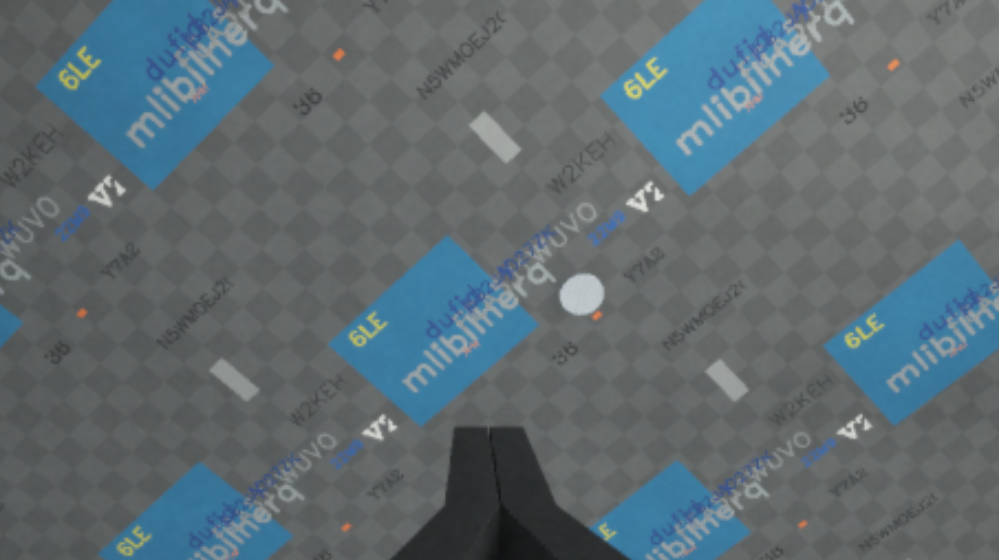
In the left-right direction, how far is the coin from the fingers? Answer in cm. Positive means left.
-6.6
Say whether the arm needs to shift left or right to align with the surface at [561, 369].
right
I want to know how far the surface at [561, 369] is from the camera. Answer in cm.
38.3
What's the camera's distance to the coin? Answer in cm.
36.9
